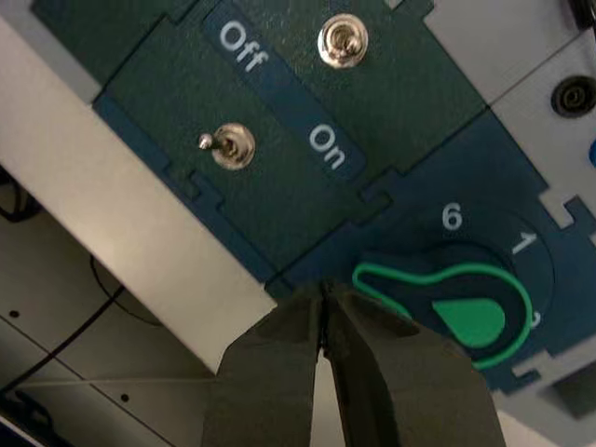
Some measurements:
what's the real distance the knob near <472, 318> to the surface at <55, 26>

Roughly 18.3 cm.

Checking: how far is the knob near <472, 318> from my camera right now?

Roughly 13.6 cm.

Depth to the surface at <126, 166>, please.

Roughly 25.0 cm.

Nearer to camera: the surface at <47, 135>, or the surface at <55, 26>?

The surface at <55, 26>.

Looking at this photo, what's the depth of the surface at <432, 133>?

Roughly 13.9 cm.

